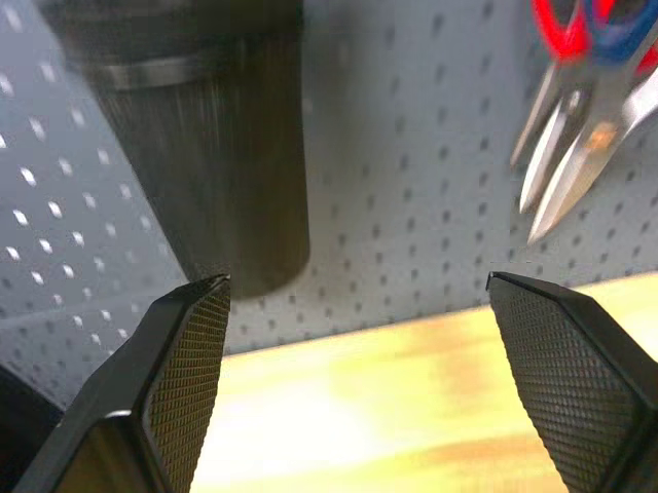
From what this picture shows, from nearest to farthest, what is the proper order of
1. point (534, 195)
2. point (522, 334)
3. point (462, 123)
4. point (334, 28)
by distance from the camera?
point (522, 334)
point (334, 28)
point (462, 123)
point (534, 195)

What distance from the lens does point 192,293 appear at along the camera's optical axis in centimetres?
8.4

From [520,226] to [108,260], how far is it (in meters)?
0.284

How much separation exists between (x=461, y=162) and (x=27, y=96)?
235mm

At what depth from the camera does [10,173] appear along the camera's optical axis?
23.2 cm

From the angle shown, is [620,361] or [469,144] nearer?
[620,361]

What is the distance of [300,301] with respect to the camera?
323 millimetres

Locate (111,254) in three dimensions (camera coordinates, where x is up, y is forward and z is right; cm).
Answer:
(-0.4, 27.7, -14.9)

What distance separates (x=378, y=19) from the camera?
18.5 centimetres

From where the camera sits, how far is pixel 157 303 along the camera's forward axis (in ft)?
0.254

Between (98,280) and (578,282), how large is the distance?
0.362m

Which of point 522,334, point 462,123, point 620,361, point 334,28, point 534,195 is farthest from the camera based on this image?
point 534,195

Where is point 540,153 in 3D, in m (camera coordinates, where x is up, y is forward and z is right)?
(0.055, 0.232, 0.121)

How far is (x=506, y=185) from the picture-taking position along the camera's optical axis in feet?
0.823

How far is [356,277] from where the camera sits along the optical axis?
305mm

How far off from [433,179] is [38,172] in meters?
0.232

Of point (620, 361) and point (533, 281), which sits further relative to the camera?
point (533, 281)

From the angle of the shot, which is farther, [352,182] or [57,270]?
[57,270]

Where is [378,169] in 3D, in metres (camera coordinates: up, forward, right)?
(0.047, 0.241, 0.029)

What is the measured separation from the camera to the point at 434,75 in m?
0.204

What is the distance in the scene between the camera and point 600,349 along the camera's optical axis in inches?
2.57

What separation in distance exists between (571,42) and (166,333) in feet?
0.660

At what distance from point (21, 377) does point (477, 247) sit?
433 mm
